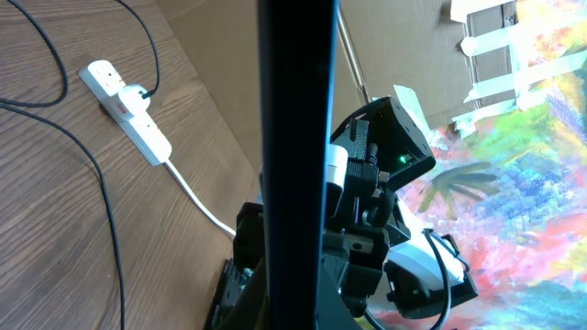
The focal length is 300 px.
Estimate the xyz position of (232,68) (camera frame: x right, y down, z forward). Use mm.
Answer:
(-181, -284, 870)

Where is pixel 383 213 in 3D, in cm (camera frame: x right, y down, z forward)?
(8.0, 4.2, 26.6)

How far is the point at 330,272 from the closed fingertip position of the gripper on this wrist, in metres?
0.089

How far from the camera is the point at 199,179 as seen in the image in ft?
2.342

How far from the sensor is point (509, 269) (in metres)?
1.246

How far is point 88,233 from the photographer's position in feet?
1.368

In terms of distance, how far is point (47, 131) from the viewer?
0.411m

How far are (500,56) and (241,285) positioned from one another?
0.918 metres

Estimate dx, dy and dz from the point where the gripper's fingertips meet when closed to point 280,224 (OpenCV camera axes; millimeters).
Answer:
(-2, -23, -39)

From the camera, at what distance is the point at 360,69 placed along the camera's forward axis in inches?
33.92

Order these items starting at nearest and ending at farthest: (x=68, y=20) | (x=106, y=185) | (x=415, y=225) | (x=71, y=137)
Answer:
(x=415, y=225), (x=71, y=137), (x=106, y=185), (x=68, y=20)

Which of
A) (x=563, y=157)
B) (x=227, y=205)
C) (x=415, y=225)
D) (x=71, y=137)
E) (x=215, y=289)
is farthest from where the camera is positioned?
(x=563, y=157)

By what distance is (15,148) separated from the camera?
14.42 inches

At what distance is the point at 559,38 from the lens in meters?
0.796

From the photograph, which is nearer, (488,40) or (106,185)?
(106,185)

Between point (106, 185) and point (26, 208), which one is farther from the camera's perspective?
point (106, 185)

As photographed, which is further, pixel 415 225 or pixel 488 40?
pixel 488 40

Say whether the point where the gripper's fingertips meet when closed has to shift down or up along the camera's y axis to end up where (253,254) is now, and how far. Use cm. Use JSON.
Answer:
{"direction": "down", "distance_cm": 2.7}

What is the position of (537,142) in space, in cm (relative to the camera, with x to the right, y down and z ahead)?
(78.2, -7.4, 95.0)

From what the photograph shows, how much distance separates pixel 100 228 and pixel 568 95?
1212mm

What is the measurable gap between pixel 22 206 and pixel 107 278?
14.4cm

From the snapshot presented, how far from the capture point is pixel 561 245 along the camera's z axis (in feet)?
3.763

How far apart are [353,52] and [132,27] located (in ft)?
1.835

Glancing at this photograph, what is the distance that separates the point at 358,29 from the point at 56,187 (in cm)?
75.7

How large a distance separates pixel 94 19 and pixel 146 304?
53.0 cm

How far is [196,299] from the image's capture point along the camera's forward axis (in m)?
0.573

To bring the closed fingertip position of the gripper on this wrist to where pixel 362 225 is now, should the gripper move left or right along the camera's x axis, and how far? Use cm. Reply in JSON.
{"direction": "right", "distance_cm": 4.9}
